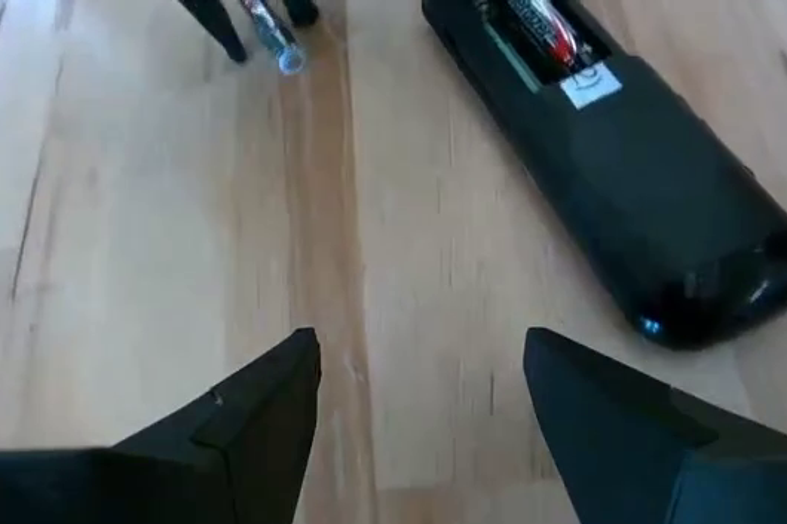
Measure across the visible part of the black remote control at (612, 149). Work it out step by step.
True size ≈ 4.0 cm
Edge pixels: (545, 195), (685, 101)
Size in pixels = √((685 - 545)² + (195 - 101)²) = 169 px
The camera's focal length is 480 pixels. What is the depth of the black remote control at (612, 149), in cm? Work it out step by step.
Depth = focal length × true size / size in pixels = 480 × 4.0 / 169 = 11.4 cm
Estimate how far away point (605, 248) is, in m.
0.11
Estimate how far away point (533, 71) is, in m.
0.13
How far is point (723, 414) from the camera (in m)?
0.07
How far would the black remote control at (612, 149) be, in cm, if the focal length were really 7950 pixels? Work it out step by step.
Depth = focal length × true size / size in pixels = 7950 × 4.0 / 169 = 188.2 cm
